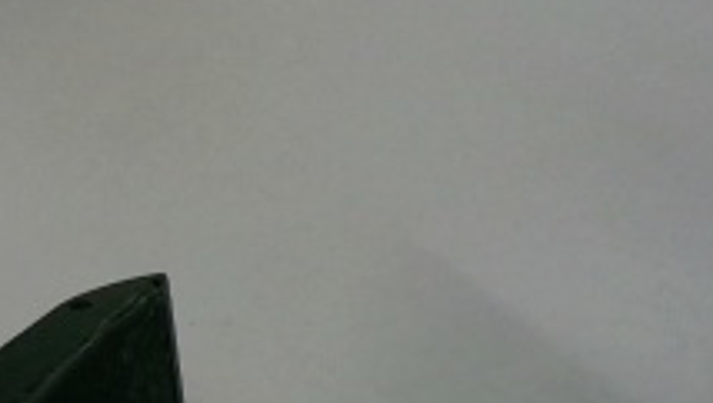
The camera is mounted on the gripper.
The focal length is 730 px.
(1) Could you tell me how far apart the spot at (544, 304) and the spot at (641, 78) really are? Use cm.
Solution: Roughly 6.0 cm.
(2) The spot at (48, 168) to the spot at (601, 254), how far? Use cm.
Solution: 14.9 cm
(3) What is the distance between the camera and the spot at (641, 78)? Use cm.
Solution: About 15.9 cm.
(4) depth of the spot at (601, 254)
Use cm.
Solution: 13.7 cm from the camera.
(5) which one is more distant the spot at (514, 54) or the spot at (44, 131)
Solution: The spot at (44, 131) is further.
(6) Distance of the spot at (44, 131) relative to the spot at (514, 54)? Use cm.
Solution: Somewhere around 13.3 cm.
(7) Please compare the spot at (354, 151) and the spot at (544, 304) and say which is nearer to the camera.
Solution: The spot at (544, 304) is the nearer one.
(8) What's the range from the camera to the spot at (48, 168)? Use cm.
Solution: I'd say 20.8 cm.
